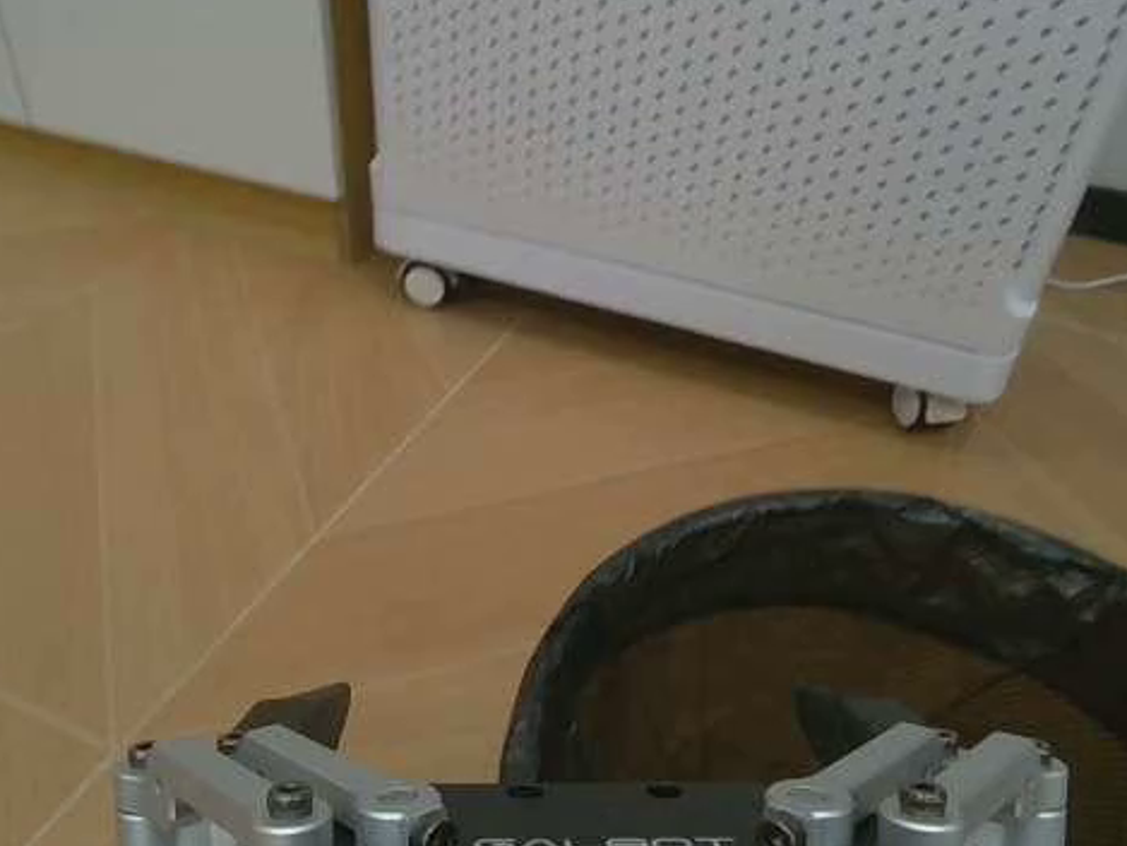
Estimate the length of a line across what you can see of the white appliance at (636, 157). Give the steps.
True span ~ 54.9 cm
Endpoints: (378, 157), (1092, 157)
Span in pixels = 1092 - 378 = 714 px
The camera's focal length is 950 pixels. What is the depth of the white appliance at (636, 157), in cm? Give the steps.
Depth = focal length * true span / span in pixels = 950 * 54.9 / 714 = 73.0 cm
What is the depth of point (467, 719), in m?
0.561
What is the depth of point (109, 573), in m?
0.639
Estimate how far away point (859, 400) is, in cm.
83.2
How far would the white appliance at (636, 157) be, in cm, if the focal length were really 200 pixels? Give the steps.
Depth = focal length * true span / span in pixels = 200 * 54.9 / 714 = 15.4 cm
